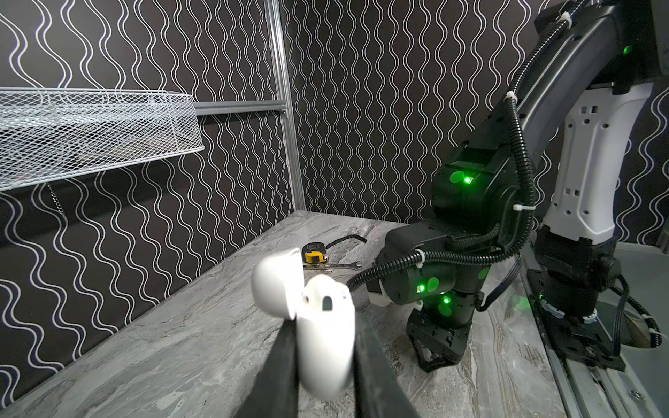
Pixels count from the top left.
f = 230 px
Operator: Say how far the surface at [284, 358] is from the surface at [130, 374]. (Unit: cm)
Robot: 50.8
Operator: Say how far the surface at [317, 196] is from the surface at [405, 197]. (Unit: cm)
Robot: 37.0
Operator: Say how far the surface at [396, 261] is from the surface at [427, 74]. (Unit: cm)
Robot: 60.5
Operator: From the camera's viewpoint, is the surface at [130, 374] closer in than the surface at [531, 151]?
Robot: no
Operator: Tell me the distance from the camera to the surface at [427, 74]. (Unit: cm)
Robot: 64.8
